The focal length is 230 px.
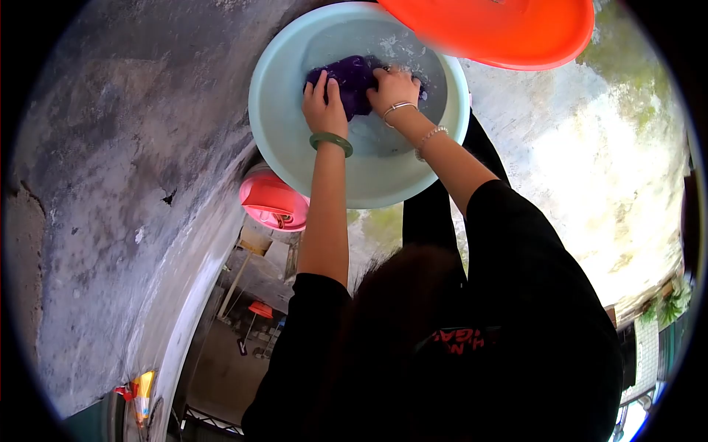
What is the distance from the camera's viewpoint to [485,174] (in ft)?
0.816

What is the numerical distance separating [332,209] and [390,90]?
0.212 m

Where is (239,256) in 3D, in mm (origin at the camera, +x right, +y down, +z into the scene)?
(-1192, 311, 2179)

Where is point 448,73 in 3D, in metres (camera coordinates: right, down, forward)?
(0.160, -0.257, 0.291)

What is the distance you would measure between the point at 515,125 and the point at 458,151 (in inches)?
30.36

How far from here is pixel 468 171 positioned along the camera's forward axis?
0.256 meters

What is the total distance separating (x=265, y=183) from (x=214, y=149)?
25.4 cm

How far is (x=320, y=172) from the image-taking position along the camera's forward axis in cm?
32.5

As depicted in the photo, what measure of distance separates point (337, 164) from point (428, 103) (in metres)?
0.217

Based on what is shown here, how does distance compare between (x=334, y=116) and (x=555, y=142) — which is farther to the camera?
(x=555, y=142)

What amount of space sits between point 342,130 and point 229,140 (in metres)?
0.303

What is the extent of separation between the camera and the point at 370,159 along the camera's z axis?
469 mm

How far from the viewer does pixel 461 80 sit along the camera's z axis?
0.283 metres

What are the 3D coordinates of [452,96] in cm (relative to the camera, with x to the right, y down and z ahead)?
(17.1, -22.7, 31.8)

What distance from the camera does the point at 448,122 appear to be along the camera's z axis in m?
0.353

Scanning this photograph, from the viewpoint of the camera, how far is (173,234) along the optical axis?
1.257 ft

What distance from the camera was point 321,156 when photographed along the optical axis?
1.062 feet

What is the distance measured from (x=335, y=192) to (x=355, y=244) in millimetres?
1296

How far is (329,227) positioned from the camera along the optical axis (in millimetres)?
319
